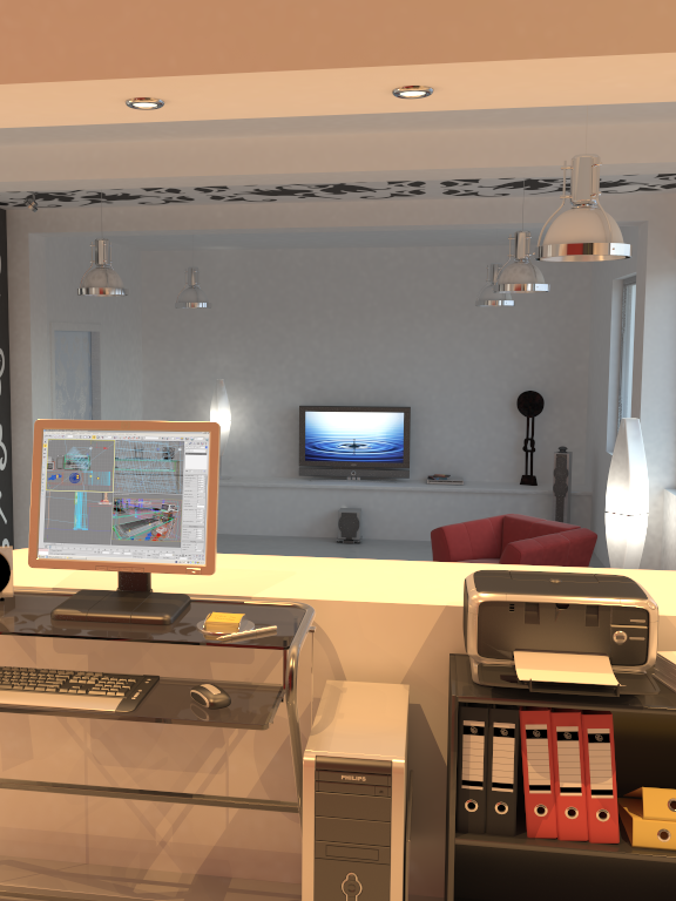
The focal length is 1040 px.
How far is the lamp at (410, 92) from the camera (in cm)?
263.1
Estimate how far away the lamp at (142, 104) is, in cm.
275.8
